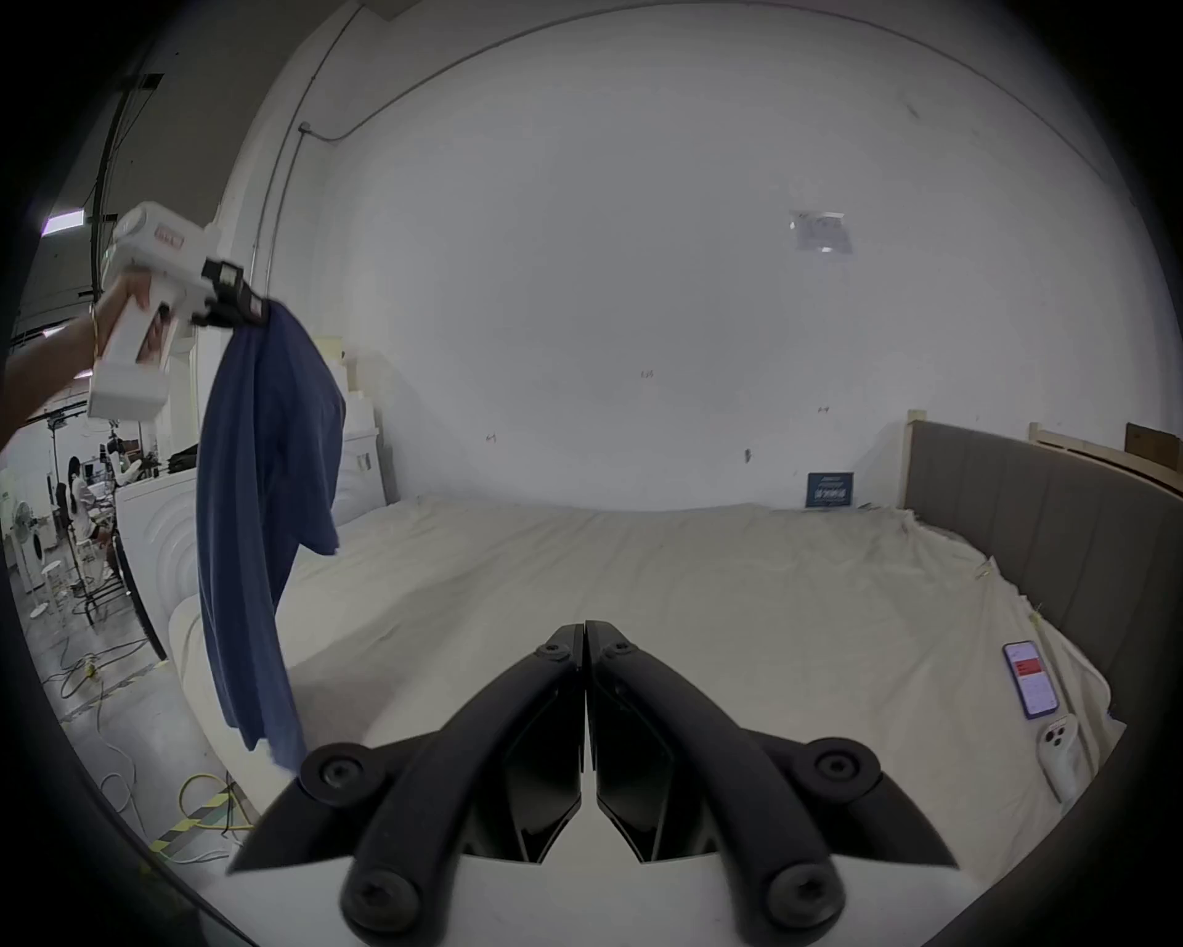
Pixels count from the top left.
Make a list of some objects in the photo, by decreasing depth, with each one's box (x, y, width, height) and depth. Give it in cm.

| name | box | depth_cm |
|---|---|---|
| dark blue sign | [805, 472, 48, 35] | 103.1 |
| beige bed sheet | [169, 499, 953, 384] | 101.6 |

